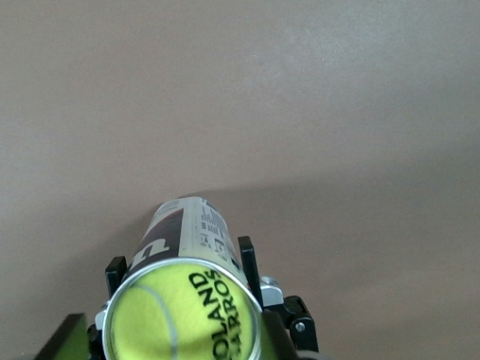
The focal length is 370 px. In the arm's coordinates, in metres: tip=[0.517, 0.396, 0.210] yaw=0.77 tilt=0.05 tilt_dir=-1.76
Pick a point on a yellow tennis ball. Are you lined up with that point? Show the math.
Yellow tennis ball: at (181, 334)
Going straight down, the gripper lands at: (173, 324)
Gap right in the image ≈ 0.003 m
Gap up in the image ≈ -0.004 m
Image right, in the arm's axes = (cos(yaw), sin(yaw)) = (cos(0.77), sin(0.77)) = (0.718, 0.696)
Image up, in the arm's axes = (-sin(yaw), cos(yaw)) = (-0.696, 0.718)
Move = gap right * image right + gap up * image up = 0.003 * (0.718, 0.696) + (-0.004) * (-0.696, 0.718) = (0.005, -0.001) m
New position = tip + move = (0.517, 0.396) + (0.005, -0.001) = (0.522, 0.395) m
Length of the move = sqrt(0.005^2 + (-0.001)^2) = 0.005 m
Lined up (within 0.02 m)? 0.005 < 0.02, so yes
